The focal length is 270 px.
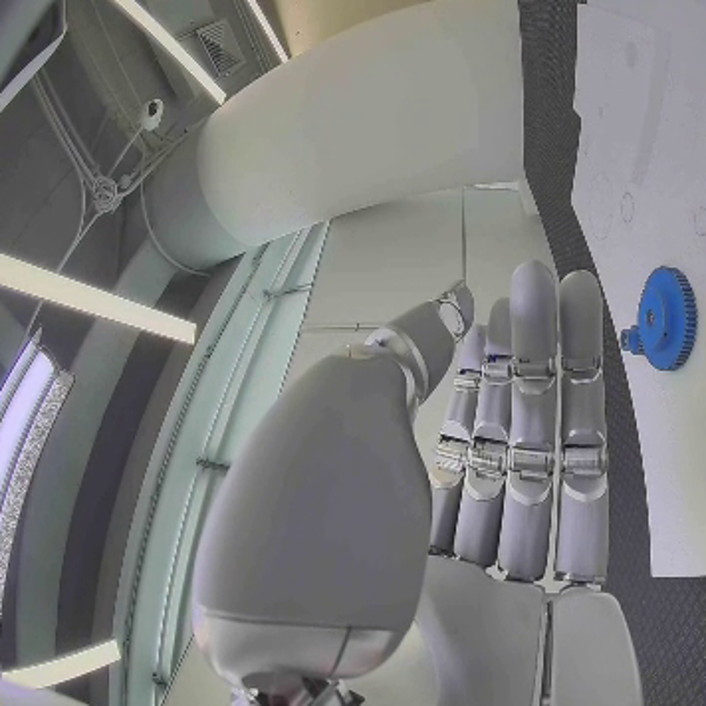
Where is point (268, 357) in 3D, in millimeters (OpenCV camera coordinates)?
(-561, 18, 1784)

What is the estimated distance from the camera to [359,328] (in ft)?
4.322

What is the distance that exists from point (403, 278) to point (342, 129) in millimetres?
655

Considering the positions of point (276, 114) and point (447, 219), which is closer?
point (276, 114)

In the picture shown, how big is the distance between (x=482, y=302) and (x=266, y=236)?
131.3 centimetres

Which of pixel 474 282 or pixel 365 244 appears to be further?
pixel 365 244

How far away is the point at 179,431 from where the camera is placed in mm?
1390

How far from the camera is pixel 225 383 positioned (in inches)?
69.01

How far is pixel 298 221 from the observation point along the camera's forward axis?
5.072 feet

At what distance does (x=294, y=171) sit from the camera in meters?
1.300

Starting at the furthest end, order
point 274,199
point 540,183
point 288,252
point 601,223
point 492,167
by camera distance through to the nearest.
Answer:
point 288,252, point 274,199, point 492,167, point 540,183, point 601,223

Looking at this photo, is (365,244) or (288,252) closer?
(365,244)

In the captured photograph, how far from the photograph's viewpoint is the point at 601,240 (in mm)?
208

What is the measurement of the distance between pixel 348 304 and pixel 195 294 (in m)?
1.196

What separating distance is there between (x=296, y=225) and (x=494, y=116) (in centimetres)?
114.1

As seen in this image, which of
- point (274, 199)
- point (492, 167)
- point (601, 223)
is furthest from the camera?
point (274, 199)

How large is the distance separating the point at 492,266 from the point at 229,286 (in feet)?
5.373

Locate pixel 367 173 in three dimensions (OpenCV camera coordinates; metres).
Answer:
(0.050, -0.708, 1.249)

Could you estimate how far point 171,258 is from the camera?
175.2cm

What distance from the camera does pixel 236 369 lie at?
183.0cm

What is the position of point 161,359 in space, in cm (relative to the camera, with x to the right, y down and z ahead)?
(-115.0, -0.2, 144.0)

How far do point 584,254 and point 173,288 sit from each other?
84.14 inches

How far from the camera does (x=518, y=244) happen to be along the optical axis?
118.6 cm
